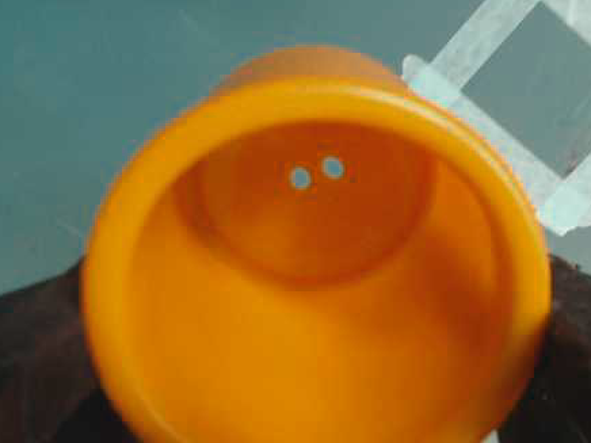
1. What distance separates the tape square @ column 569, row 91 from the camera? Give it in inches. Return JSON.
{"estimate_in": 9.7}
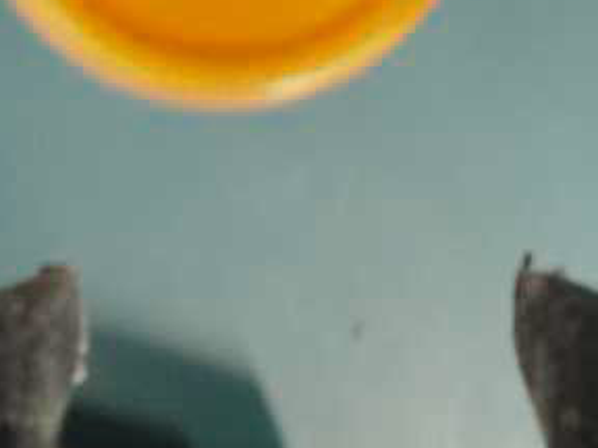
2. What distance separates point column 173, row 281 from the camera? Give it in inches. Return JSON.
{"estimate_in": 9.3}
